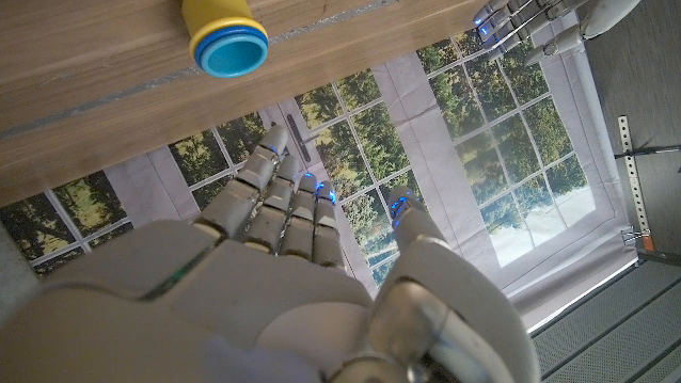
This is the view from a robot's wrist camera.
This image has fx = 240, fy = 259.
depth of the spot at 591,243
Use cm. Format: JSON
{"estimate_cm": 77}
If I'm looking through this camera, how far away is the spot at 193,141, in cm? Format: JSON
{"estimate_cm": 60}
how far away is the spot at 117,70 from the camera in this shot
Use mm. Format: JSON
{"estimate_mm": 302}
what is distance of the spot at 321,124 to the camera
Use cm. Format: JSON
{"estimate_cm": 65}
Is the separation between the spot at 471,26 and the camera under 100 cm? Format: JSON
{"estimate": true}
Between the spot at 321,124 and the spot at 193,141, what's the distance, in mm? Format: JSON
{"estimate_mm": 321}
